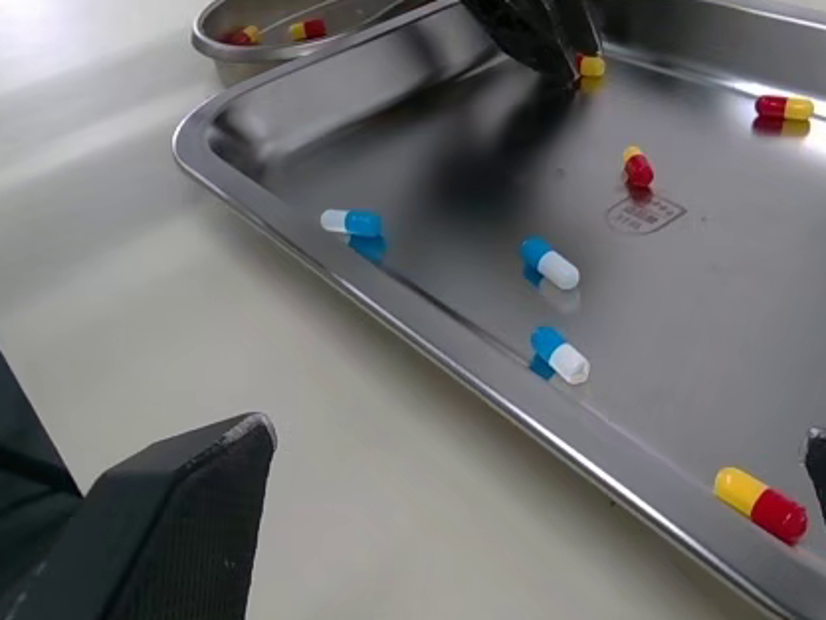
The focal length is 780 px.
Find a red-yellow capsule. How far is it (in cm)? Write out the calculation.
Position in the image: (755, 500)
Opposite edges: (718, 477), (805, 531)
Apparent size = √((805 - 718)² + (531 - 477)²) = 102 px
Real size ≈ 2.0 cm
Distance from the camera = focal length · real size / apparent size = 780 · 2.0 / 102 = 15.3 cm
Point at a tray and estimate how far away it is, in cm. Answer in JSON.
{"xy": [819, 280], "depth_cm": 21.4}
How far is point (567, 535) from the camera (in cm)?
16.7
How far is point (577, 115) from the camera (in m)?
0.299
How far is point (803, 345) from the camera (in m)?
0.198
